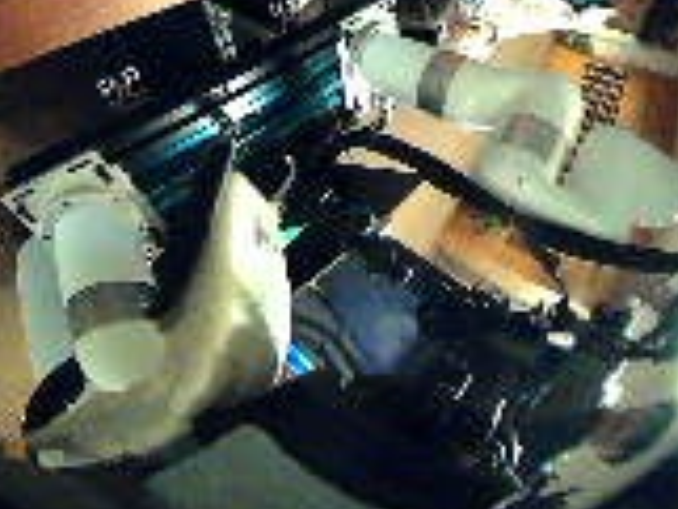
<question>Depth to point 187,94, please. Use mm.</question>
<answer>Depth: 309 mm.</answer>
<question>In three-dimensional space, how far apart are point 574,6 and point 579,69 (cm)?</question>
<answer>It comes to 524.1 cm.</answer>
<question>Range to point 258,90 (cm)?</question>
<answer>Point 258,90 sits about 35.8 cm away.</answer>
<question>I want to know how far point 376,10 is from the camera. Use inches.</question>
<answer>It's about 14.9 in away.</answer>
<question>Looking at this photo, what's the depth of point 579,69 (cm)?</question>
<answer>It's roughly 439.0 cm from the lens.</answer>
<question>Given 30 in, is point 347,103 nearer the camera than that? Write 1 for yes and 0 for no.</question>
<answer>1</answer>
